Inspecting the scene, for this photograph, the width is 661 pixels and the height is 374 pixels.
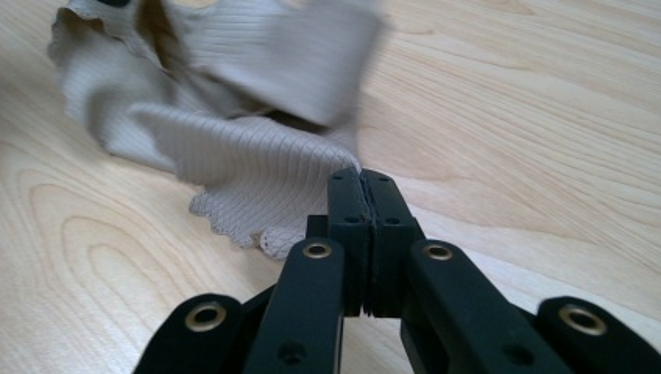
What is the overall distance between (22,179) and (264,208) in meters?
0.130

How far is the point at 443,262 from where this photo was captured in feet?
0.221

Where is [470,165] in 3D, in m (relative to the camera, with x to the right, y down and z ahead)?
(0.068, -0.010, 0.163)

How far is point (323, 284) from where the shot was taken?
0.061 metres

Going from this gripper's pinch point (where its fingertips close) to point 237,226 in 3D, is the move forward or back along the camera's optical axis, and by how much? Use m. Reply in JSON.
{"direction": "forward", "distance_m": 0.022}

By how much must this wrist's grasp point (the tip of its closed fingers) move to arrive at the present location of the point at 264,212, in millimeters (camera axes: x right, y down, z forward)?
(-34, 3, 18)

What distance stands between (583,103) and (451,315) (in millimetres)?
191

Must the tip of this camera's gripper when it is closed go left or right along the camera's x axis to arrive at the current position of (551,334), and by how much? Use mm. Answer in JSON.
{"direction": "right", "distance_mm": 27}

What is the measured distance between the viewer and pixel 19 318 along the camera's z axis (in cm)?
12.8

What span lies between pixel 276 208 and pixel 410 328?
0.070 meters

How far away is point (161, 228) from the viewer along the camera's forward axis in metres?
0.148

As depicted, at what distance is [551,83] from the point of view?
19.5cm

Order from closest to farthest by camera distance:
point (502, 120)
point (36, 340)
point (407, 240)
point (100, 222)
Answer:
point (407, 240), point (36, 340), point (100, 222), point (502, 120)

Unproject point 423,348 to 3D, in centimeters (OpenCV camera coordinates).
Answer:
(1.9, 3.2, 6.7)

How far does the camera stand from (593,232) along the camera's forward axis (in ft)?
0.467

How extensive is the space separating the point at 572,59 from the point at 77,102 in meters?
0.273

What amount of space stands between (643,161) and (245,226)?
0.620 ft

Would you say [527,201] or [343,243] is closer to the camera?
[343,243]

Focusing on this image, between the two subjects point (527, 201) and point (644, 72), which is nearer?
point (527, 201)

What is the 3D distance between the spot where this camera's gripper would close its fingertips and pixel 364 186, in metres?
0.014

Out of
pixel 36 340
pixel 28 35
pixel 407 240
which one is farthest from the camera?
pixel 28 35

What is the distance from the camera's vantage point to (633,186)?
0.508ft

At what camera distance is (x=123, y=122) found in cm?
16.6

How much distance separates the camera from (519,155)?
0.166 metres

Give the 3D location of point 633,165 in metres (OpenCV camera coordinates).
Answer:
(0.146, -0.010, 0.161)

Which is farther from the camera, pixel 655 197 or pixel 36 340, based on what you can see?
pixel 655 197

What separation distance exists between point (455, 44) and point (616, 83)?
9.3 cm
